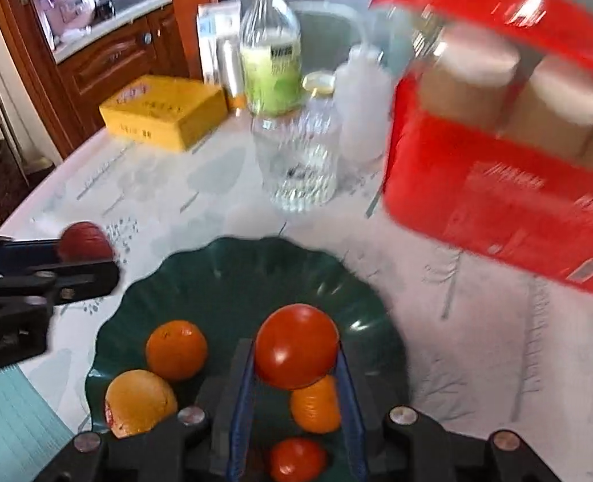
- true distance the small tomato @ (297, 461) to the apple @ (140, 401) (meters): 0.107
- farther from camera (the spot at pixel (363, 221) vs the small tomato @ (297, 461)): spot at pixel (363, 221)
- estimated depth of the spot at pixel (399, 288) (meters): 0.290
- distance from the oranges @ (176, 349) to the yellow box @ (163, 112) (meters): 0.318
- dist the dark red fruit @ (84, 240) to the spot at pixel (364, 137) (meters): 0.307
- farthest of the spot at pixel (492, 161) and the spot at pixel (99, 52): spot at pixel (99, 52)
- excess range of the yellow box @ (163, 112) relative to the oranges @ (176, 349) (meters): 0.184
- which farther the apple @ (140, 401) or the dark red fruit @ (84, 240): apple
